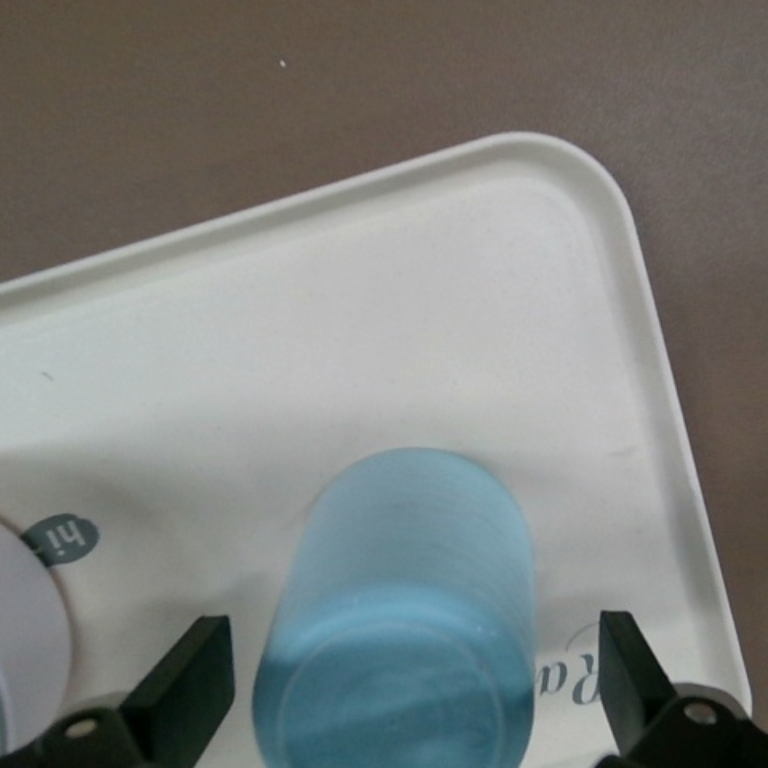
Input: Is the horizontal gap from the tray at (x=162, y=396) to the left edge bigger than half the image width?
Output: No.
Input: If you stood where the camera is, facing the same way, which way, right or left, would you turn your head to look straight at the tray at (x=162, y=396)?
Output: Left.
